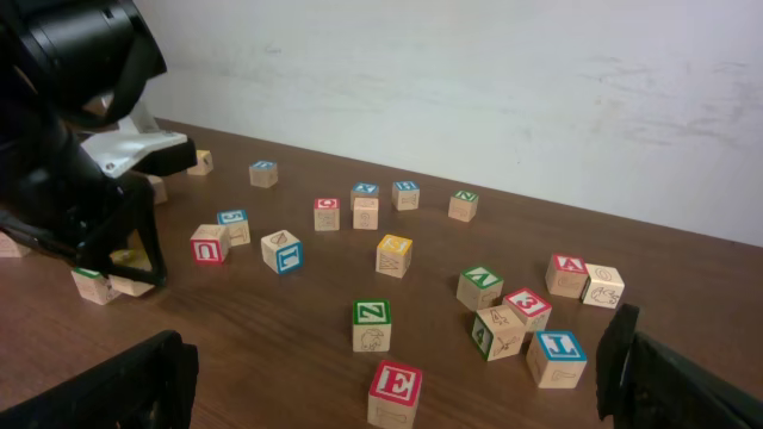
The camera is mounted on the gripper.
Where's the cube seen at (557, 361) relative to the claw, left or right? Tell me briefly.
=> The answer is right.
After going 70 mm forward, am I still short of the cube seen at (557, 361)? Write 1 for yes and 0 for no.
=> 1
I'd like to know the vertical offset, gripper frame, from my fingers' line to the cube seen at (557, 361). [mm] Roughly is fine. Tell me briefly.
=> I'd say 146 mm down.
